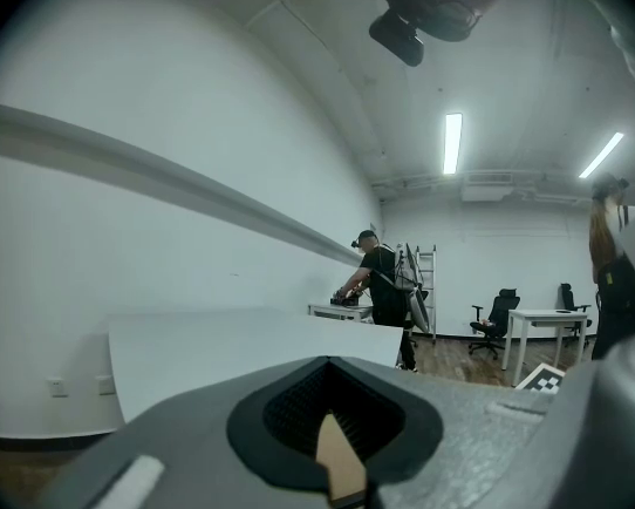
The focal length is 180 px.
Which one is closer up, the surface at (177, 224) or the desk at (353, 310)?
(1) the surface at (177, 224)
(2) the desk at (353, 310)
1
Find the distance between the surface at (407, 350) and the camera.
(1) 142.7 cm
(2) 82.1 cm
1
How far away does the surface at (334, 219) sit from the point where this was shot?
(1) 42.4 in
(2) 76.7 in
2
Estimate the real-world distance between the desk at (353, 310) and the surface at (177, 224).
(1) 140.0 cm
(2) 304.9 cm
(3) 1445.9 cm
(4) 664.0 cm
1
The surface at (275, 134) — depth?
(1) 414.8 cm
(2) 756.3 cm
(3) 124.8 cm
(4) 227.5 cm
3
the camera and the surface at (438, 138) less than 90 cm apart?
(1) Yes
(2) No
2
